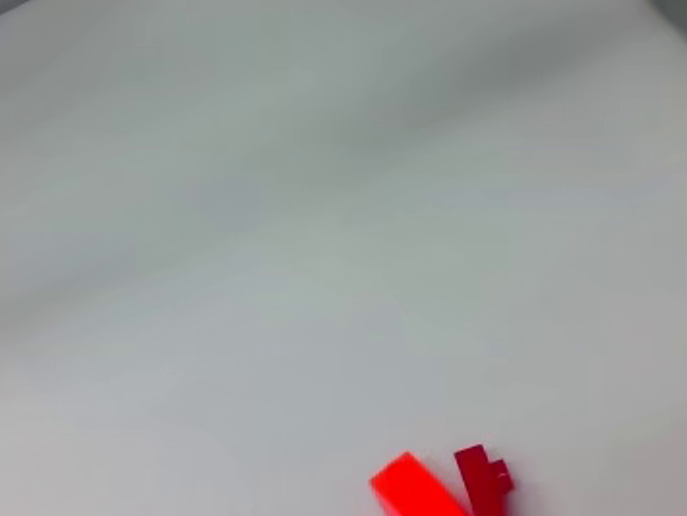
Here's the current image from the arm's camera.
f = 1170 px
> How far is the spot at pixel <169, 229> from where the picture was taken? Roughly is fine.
0.51 metres
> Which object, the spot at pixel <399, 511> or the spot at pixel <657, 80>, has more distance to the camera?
the spot at pixel <657, 80>
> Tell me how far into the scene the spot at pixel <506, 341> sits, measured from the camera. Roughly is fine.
0.40 metres
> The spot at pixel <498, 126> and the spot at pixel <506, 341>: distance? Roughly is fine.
0.12 metres
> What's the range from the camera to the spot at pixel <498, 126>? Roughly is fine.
0.48 metres
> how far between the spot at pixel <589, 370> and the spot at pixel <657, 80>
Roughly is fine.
0.15 metres
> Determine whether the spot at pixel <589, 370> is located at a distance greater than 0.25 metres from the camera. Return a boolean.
true
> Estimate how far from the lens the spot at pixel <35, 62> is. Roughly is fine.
0.68 metres
